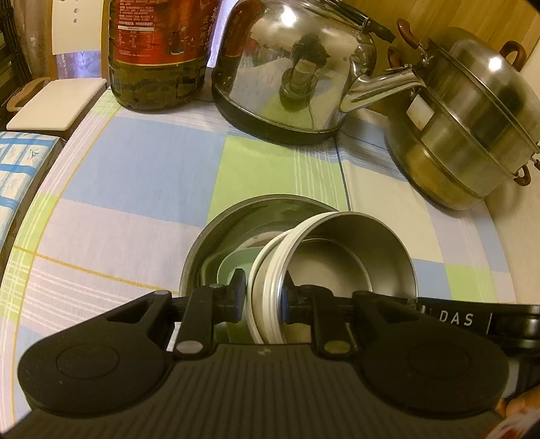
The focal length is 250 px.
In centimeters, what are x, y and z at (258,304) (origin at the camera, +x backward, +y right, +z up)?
(-12.3, -0.3, -4.6)

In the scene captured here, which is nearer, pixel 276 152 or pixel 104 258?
pixel 104 258

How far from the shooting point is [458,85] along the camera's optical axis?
23.9 cm

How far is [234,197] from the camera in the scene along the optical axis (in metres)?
0.281

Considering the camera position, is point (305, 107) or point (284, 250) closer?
point (284, 250)

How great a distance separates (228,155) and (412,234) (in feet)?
0.929

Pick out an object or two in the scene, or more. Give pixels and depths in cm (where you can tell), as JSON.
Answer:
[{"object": "steamer pot", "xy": [473, 118]}, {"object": "kettle", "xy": [287, 68], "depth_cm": 26.9}, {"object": "white ribbed outer band", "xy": [275, 284]}, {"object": "wider steel basin", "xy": [216, 243], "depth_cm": 21.6}]

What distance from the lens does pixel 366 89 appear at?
0.263 m

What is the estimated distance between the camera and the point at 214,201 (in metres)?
0.271

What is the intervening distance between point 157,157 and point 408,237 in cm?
35.4

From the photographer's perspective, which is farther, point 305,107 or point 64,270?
point 305,107

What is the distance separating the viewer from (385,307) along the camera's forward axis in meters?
0.081

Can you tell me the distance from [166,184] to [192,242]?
0.077m

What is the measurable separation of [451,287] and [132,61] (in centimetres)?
54.2

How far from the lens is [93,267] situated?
0.634 feet

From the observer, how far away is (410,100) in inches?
13.08

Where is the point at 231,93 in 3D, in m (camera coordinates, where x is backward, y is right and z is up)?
(-0.312, -0.044, 0.166)

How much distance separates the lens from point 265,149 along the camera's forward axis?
336mm
